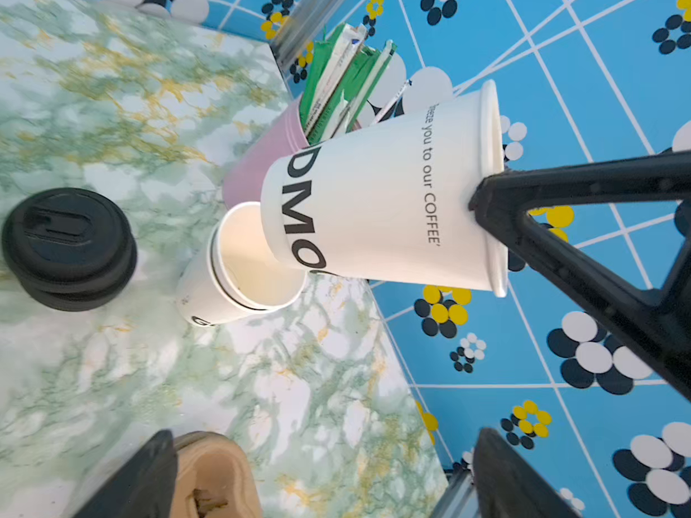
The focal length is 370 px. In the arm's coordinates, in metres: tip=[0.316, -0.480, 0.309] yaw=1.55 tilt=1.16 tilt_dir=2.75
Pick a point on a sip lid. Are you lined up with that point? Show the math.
Sip lid: at (67, 237)
Spot straight below the gripper: (69, 474)
Gap right in the image ≈ -0.057 m
Gap up in the image ≈ 0.149 m
Image right, in the arm's axes = (cos(yaw), sin(yaw)) = (cos(1.55), sin(1.55)) = (0.021, 1.000)
Image up, in the arm's axes = (-sin(yaw), cos(yaw)) = (-1.000, 0.021)
Move = gap right × image right + gap up × image up = -0.057 × (0.021, 1.000) + 0.149 × (-1.000, 0.021) = (-0.150, -0.054) m
New position = tip + move = (0.316, -0.480) + (-0.150, -0.054) = (0.166, -0.534) m
Distance to move = √((-0.150)² + (-0.054)²) = 0.159 m
Lined up (within 0.02 m)? 0.159 ≥ 0.02, so no
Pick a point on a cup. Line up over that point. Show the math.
Cup: at (365, 200)
Spot straight below the gripper: (69, 474)
Gap right in the image ≈ 0.025 m
Gap up in the image ≈ 0.087 m
Image right, in the arm's axes = (cos(yaw), sin(yaw)) = (cos(1.55), sin(1.55)) = (0.021, 1.000)
Image up, in the arm's axes = (-sin(yaw), cos(yaw)) = (-1.000, 0.021)
Move = gap right × image right + gap up × image up = 0.025 × (0.021, 1.000) + 0.087 × (-1.000, 0.021) = (-0.086, 0.027) m
New position = tip + move = (0.316, -0.480) + (-0.086, 0.027) = (0.230, -0.453) m
Distance to move = √((-0.086)² + 0.027²) = 0.090 m
Lined up before the move (within 0.02 m)? 0.090 ≥ 0.02, so no
